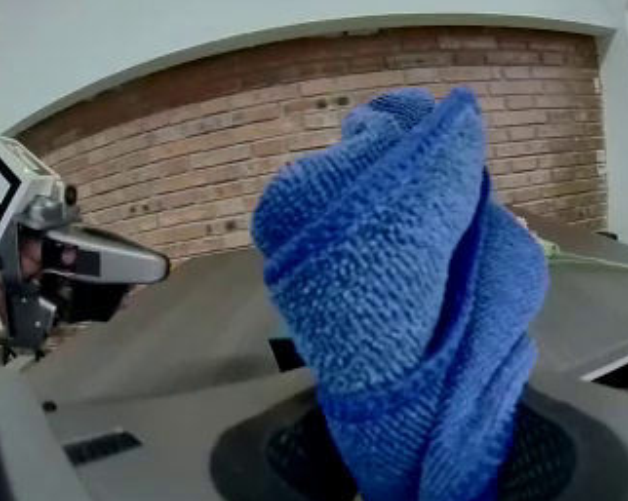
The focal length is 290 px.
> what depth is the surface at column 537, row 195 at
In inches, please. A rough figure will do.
approximately 34 inches
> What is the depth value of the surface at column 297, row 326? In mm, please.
approximately 65 millimeters
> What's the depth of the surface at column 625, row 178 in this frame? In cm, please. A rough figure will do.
approximately 68 centimeters
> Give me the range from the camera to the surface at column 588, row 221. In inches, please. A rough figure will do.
approximately 33 inches
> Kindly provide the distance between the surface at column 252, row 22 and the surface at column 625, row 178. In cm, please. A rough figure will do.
approximately 145 centimeters
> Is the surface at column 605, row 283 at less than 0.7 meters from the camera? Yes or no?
yes
